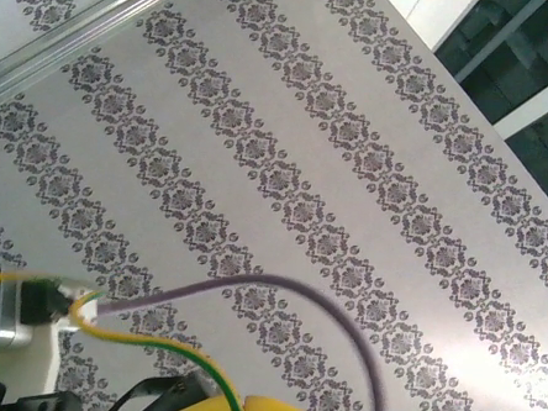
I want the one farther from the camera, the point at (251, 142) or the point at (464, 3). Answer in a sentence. The point at (464, 3) is further.
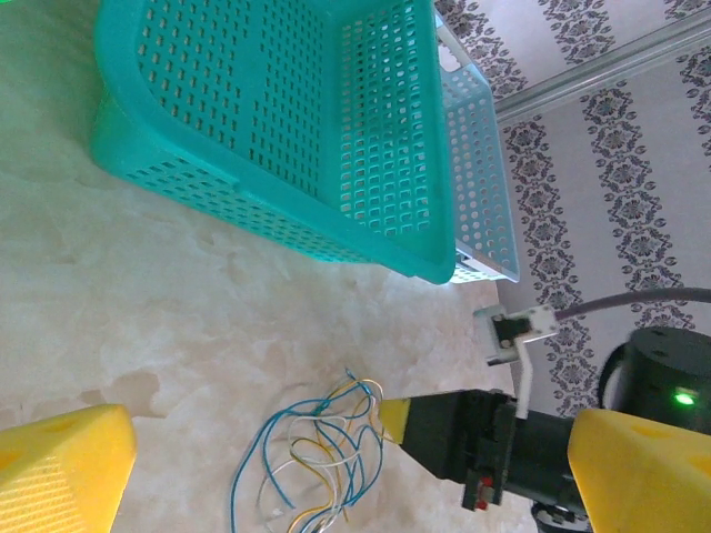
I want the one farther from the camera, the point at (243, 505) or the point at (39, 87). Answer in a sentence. The point at (243, 505) is further.
